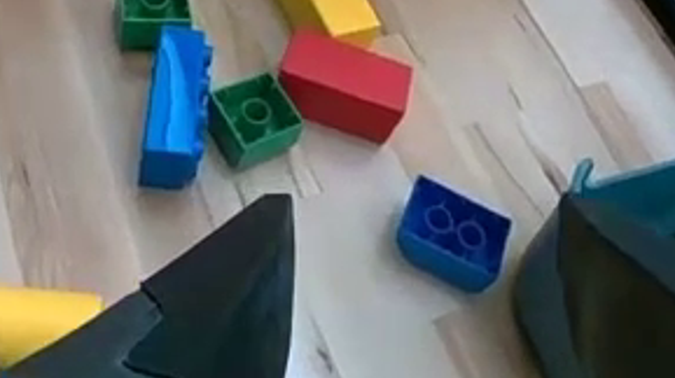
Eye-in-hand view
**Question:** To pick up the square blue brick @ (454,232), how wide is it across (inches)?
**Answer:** 1.9 inches

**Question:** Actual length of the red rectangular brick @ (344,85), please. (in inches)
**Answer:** 2.4 inches

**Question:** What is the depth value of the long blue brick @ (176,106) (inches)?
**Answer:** 12.1 inches

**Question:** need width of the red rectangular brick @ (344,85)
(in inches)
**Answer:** 1.6 inches

